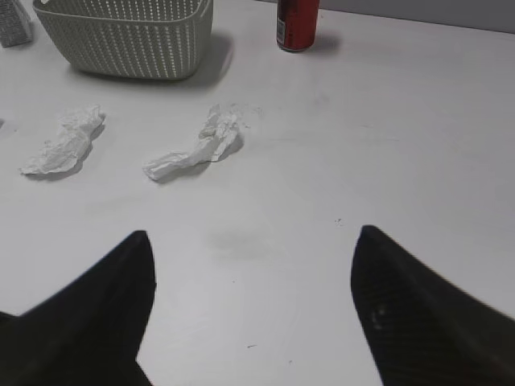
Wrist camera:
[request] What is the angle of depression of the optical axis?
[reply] approx. 53°
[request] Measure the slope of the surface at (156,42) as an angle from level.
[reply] approx. 85°
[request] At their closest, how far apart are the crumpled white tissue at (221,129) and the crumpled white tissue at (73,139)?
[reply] approx. 0.073 metres
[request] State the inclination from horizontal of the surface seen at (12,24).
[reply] approx. 85°
